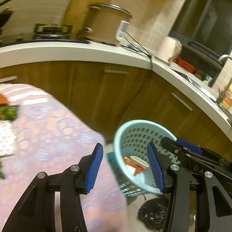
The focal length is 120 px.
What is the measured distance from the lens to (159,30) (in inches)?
34.46

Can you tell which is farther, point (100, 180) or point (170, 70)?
point (170, 70)

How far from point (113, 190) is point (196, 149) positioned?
0.540 ft

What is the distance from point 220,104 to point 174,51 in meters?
0.56

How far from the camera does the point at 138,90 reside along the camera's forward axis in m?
0.72

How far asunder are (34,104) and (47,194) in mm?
240

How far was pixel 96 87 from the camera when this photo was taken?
1.735 ft

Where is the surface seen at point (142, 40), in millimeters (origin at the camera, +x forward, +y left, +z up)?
(973, -245, 751)

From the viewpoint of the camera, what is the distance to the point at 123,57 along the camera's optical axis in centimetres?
46.5

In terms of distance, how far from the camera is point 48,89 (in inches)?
15.08

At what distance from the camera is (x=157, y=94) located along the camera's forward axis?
65.2 centimetres

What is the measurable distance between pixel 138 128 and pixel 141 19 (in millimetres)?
1151

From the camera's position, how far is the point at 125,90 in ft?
2.17

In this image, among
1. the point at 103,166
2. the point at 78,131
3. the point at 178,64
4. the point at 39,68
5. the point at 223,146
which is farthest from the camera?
the point at 178,64

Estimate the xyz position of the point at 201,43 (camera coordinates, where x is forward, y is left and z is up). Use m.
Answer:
(0.766, -0.831, 0.738)

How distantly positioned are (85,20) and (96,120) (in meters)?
0.60

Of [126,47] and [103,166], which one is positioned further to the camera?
[126,47]

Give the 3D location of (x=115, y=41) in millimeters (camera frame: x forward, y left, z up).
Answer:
(559, 11, 411)

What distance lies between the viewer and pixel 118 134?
1.094ft

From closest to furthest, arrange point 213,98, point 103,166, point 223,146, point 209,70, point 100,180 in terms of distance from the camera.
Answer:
point 100,180 < point 103,166 < point 223,146 < point 213,98 < point 209,70

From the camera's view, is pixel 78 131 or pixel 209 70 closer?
pixel 78 131

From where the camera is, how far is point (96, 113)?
2.160 feet

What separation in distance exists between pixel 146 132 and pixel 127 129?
103 mm
